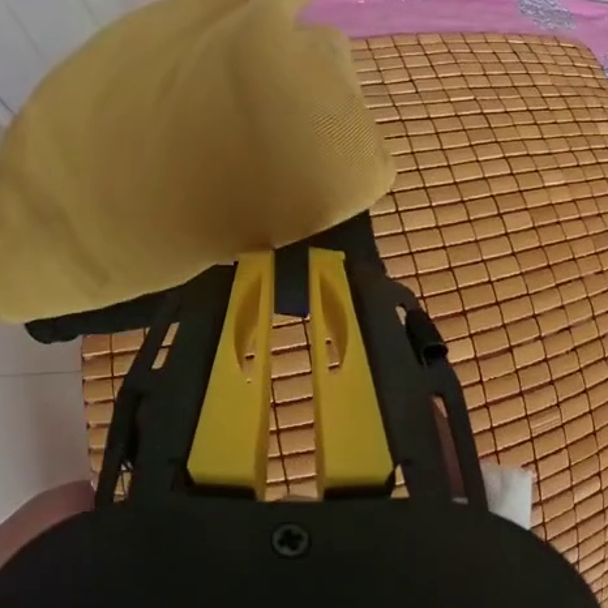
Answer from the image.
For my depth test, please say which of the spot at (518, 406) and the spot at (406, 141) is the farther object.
The spot at (406, 141)
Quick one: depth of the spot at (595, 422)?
Around 273 millimetres
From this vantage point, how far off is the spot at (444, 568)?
Around 45 millimetres
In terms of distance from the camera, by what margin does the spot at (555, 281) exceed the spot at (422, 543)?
Around 254 millimetres
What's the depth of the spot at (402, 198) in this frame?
Around 327 millimetres
